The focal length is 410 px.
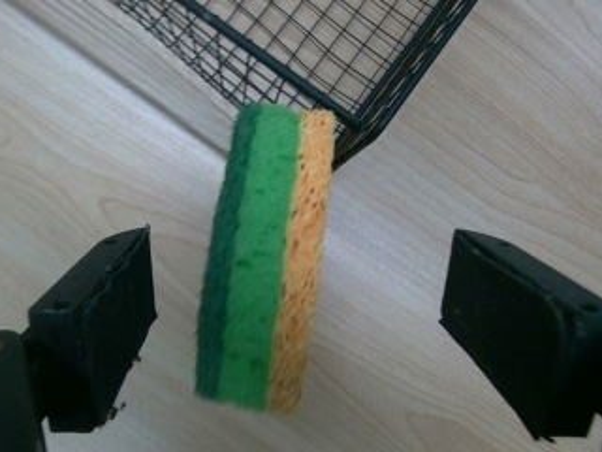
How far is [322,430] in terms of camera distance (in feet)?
0.63

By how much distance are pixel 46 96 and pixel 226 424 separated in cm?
17.8

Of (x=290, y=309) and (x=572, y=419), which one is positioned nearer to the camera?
(x=572, y=419)

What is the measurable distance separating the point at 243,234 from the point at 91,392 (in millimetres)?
44

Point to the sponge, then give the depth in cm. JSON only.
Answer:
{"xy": [264, 258], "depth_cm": 9.4}

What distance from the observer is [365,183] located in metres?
0.20

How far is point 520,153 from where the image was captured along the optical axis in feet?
0.71

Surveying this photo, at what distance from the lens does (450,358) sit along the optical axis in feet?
0.67

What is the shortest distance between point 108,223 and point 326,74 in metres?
0.13

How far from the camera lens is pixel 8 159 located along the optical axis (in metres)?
0.18

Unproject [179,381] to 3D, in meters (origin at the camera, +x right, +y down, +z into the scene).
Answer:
(-0.057, 0.072, 0.186)

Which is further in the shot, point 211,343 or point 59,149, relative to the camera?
point 59,149

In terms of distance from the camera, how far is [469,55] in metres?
0.22

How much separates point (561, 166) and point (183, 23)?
0.20 metres

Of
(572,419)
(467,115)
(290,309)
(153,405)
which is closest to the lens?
(572,419)

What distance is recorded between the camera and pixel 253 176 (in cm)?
9.7

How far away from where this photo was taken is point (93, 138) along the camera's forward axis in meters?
0.19

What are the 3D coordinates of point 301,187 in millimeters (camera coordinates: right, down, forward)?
(0, -9, 97)
